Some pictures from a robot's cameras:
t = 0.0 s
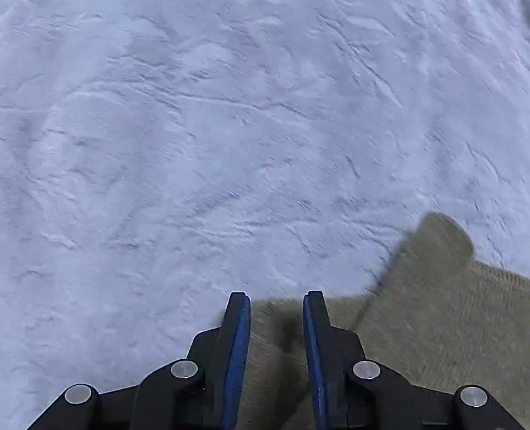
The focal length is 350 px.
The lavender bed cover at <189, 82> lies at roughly 0.181 m from the camera.
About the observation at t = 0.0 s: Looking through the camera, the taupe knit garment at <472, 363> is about 0.142 m away.
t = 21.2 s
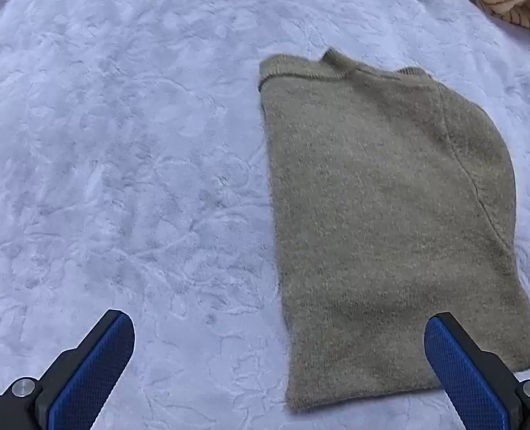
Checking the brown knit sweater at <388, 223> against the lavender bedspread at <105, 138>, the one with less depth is the brown knit sweater.
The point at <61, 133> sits 0.307 m from the camera.
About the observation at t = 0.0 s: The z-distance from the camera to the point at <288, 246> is 0.162 m.
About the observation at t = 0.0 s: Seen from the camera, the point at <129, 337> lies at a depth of 0.140 m.
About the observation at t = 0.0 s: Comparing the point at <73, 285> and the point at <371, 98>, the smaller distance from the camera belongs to the point at <73, 285>.
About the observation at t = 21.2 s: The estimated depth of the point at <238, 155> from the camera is 0.290 m.
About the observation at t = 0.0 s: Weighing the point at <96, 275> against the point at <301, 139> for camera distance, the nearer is the point at <96, 275>.
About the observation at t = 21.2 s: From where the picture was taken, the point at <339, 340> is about 0.203 m away.
